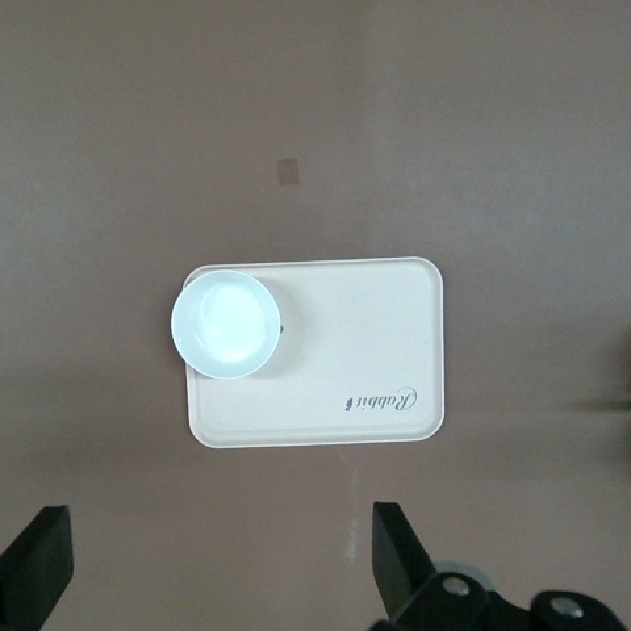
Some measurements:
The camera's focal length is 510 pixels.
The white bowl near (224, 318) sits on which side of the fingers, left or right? Left
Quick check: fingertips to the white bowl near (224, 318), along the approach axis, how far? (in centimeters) 42.9 centimeters
